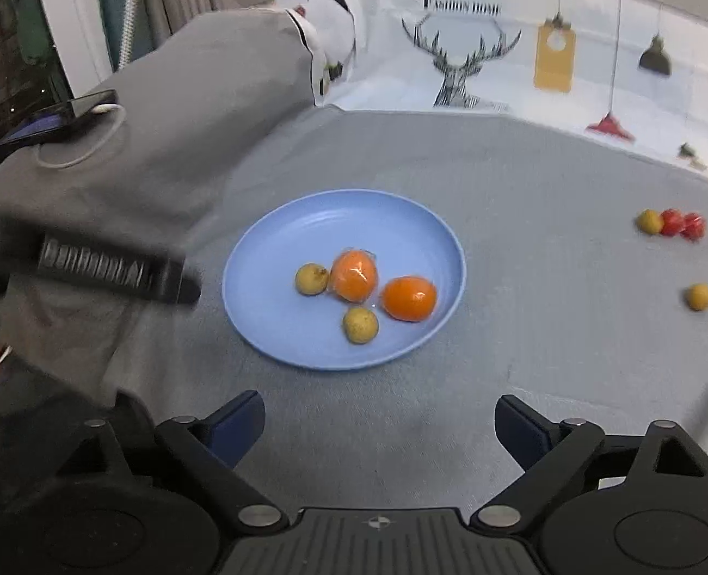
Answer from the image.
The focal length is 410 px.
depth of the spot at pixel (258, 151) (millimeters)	490
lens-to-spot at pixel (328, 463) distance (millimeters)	247
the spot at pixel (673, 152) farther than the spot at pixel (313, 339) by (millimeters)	143
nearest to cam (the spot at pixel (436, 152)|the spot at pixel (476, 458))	spot at pixel (476, 458)
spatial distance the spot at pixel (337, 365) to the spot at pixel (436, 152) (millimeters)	318
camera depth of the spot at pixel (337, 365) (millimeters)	274
